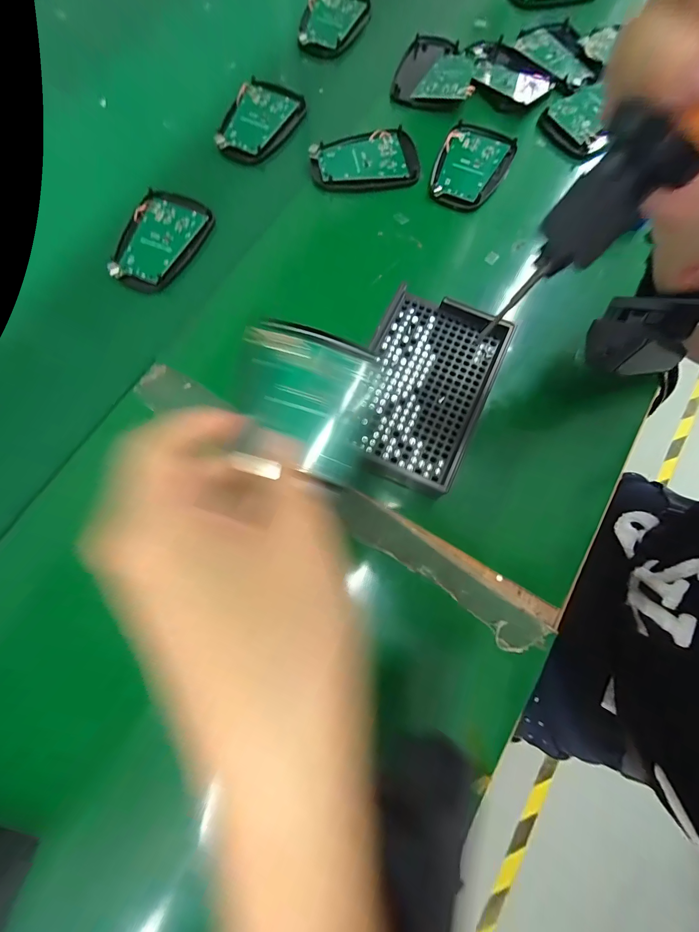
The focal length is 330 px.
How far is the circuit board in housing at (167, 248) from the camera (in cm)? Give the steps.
Endpoints: (185, 196), (132, 289)
Actual size: about 9.2 cm
Size in the image = sqrt((185 - 132)^2 + (289 - 196)^2) = 107 px
Depth = focal length * actual size / size in the image = 330 * 9.2 / 107 = 28.4 cm
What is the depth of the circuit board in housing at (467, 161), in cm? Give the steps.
Endpoints: (486, 128), (454, 209)
Actual size: about 7.9 cm
Size in the image = sqrt((486 - 454)^2 + (209 - 128)^2) = 87 px
Depth = focal length * actual size / size in the image = 330 * 7.9 / 87 = 30.0 cm
